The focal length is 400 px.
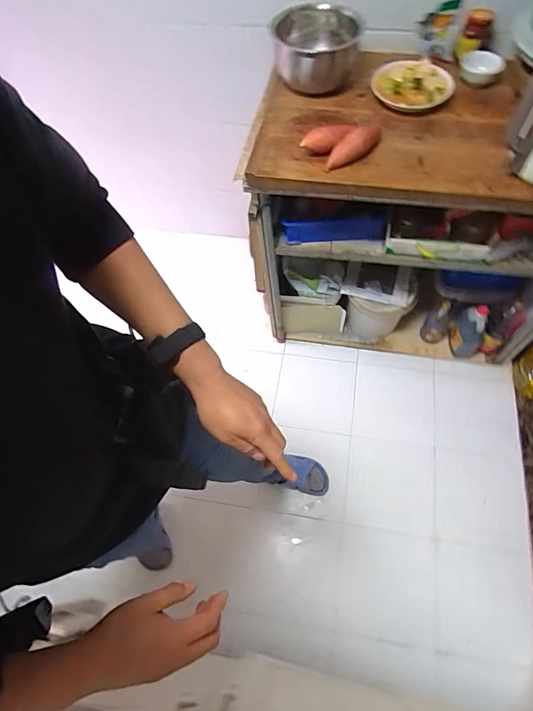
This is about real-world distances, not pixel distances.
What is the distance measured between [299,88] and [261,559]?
138.5 cm

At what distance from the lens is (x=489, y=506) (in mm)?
1256

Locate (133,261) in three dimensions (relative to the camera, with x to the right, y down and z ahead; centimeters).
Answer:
(-14.0, -10.0, 42.9)

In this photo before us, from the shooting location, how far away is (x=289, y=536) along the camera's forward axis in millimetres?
1326

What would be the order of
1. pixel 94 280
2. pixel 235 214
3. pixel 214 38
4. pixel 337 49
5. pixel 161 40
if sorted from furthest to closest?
pixel 235 214 → pixel 161 40 → pixel 214 38 → pixel 337 49 → pixel 94 280

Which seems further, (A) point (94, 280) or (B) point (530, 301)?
(B) point (530, 301)

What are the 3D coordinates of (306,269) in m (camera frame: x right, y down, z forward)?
(0.143, -0.301, 1.374)

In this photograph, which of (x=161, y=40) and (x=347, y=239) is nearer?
(x=347, y=239)

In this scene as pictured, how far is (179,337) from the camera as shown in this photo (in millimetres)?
451

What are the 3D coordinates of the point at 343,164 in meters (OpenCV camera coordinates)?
(0.183, -0.451, 0.921)

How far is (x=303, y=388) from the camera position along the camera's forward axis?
1.557m

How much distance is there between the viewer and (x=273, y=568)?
130.0 centimetres

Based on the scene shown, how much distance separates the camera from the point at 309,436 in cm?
146.9

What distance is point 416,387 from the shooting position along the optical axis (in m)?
1.486

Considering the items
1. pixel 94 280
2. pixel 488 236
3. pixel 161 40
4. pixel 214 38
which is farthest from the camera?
pixel 161 40

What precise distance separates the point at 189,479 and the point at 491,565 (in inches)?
43.24

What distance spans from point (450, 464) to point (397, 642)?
559 mm

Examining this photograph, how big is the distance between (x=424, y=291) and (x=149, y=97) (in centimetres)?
123.5

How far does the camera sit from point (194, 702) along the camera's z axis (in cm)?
74.4

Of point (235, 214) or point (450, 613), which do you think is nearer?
point (450, 613)

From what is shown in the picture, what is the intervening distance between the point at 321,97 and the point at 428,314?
81.5 cm

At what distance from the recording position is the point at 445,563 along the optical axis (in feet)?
4.048

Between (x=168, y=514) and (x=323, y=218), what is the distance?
108.8 centimetres
